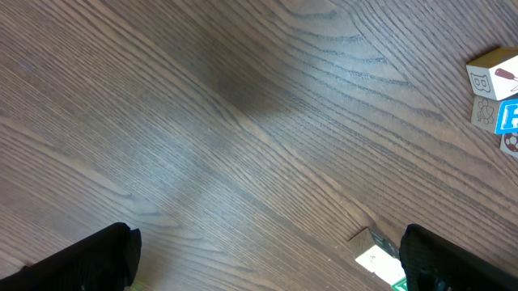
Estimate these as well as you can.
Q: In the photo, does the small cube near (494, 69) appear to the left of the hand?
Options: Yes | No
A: No
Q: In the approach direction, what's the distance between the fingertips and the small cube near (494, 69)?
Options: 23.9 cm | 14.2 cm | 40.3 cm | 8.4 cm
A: 14.2 cm
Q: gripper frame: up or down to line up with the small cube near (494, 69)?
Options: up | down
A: up
